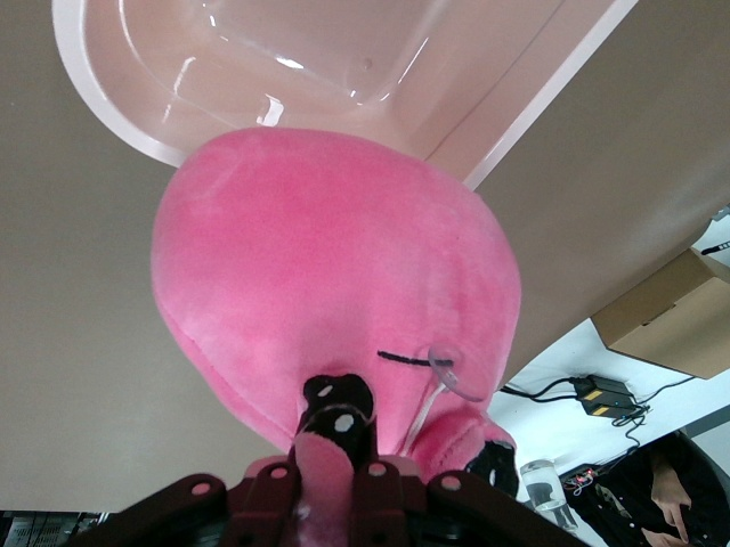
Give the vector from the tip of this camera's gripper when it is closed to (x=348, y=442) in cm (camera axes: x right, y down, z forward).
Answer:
(0.5, -1.3, -4.1)

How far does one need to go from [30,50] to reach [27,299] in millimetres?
291

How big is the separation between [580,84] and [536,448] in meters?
0.893

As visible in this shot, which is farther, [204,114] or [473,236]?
[204,114]

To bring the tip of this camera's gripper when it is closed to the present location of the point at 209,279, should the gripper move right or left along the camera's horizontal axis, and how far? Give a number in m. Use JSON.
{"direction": "left", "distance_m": 0.055}

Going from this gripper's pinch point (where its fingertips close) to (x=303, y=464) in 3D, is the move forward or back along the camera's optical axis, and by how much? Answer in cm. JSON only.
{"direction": "back", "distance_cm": 4.6}

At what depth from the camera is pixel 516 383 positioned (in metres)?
0.787

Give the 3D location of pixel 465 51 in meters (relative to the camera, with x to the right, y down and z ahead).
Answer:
(0.071, -0.161, 0.316)

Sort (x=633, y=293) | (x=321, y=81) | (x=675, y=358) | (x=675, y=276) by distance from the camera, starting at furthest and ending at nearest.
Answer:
(x=675, y=358) → (x=633, y=293) → (x=675, y=276) → (x=321, y=81)

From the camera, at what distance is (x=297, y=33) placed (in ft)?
1.076

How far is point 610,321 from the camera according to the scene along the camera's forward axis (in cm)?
63.3

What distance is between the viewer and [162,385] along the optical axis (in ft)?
2.122

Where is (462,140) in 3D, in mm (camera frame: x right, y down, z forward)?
(62, -88, 289)

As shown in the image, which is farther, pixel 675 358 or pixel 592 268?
pixel 675 358

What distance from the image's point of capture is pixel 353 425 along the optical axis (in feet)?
0.423

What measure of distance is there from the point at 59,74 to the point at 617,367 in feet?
2.936

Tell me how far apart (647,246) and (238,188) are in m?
0.557

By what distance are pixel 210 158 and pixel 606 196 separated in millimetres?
450

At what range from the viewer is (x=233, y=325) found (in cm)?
17.6

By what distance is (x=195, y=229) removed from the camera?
7.66 inches

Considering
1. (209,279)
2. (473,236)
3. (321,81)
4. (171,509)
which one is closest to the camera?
(171,509)

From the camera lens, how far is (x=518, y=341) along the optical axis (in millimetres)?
685

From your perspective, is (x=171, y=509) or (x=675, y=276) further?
(x=675, y=276)

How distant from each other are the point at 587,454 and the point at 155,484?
3.359 feet

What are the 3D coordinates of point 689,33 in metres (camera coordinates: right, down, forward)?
(0.274, -0.206, 0.373)

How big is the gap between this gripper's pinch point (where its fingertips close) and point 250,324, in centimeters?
5.5

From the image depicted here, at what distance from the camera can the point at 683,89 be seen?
1.348 ft
